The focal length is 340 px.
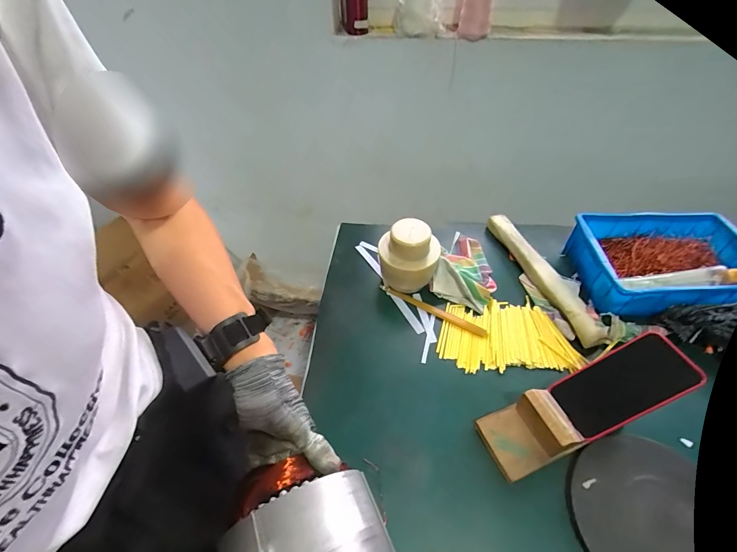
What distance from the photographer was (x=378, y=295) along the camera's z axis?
653mm

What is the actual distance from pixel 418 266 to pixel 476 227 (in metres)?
0.264

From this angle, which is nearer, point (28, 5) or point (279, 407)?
point (28, 5)

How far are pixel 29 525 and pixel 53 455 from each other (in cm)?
4.2

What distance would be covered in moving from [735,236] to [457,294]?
1.784 ft

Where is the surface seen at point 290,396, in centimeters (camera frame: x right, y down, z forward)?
(-7.8, 12.1, 33.9)

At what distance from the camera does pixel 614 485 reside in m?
0.428

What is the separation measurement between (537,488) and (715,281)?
0.462 meters

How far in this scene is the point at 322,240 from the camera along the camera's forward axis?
1.454 meters

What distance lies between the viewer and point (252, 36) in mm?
1228

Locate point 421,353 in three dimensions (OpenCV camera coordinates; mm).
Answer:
(90, 131, 572)

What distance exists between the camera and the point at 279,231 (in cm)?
147.7

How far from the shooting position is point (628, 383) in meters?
0.449

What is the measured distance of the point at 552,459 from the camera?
44.4cm

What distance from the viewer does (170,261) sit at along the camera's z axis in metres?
0.347

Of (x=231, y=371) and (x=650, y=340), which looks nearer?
(x=231, y=371)

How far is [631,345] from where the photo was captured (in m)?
0.464

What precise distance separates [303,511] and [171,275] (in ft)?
0.852

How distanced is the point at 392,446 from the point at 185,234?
391mm

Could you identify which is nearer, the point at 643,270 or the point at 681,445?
the point at 681,445

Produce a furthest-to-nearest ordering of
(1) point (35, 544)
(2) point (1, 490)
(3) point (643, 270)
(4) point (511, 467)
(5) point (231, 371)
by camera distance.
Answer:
(3) point (643, 270), (4) point (511, 467), (5) point (231, 371), (1) point (35, 544), (2) point (1, 490)

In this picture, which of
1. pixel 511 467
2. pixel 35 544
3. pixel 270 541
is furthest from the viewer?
pixel 511 467

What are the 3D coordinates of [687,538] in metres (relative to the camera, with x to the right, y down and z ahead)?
(0.365, 0.300, 0.387)
